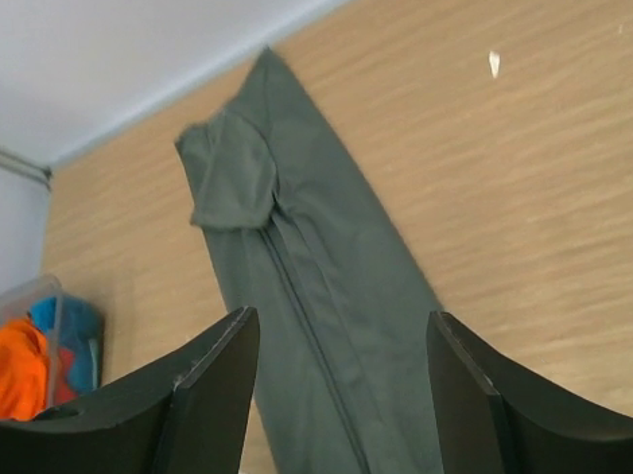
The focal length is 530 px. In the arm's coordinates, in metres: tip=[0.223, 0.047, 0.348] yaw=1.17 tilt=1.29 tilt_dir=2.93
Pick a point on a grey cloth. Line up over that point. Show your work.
Grey cloth: at (307, 248)
Spot straight below the gripper: (571, 405)
Error right in the image ≈ -0.253 m
Error up in the image ≈ 0.176 m
Image right, in the arm's axes = (cos(yaw), sin(yaw)) = (cos(1.17), sin(1.17)) = (0.390, 0.921)
Image up, in the arm's axes = (-sin(yaw), cos(yaw)) = (-0.921, 0.390)
Move = error right · image right + error up · image up = -0.253 · (0.390, 0.921) + 0.176 · (-0.921, 0.390) = (-0.261, -0.164) m
Target = tip + move = (0.223, 0.047) + (-0.261, -0.164) = (-0.038, -0.117) m
Length of the move = √((-0.261)² + (-0.164)²) = 0.308 m
Lined up before moving (within 0.02 m)? 0.308 ≥ 0.02, so no
